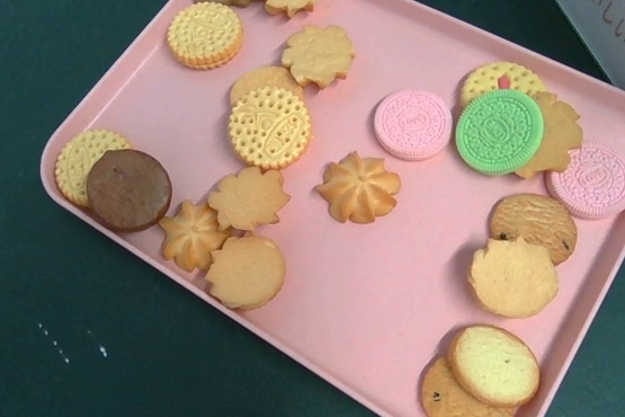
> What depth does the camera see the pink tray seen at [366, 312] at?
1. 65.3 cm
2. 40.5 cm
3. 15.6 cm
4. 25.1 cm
4.
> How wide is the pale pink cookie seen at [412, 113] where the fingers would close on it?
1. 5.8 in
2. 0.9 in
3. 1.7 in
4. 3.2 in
3.
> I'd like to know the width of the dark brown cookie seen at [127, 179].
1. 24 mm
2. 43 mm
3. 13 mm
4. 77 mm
2.
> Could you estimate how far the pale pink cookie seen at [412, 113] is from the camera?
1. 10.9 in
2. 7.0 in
1.
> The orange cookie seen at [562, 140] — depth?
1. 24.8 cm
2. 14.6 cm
1.
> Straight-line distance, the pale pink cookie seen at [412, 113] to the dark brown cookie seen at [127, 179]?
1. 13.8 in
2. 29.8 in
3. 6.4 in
3.
